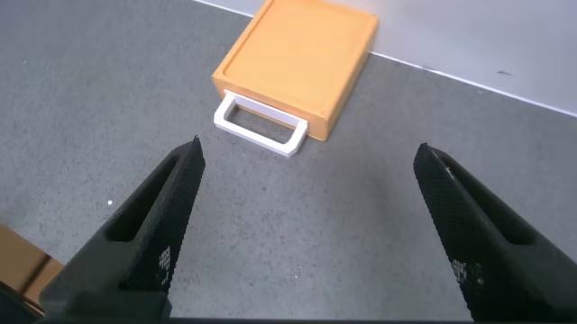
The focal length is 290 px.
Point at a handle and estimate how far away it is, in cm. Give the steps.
Pixel: (287, 148)
Edges: (253, 142), (268, 105)
Size in pixels = √((268 - 253)² + (142 - 105)²) = 40 px
Real size ≈ 6.3 cm
Distance = focal length × real size / size in pixels = 290 × 6.3 / 40 = 45.7 cm
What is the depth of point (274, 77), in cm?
44.7
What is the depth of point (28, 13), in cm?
67.8
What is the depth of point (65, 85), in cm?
58.2
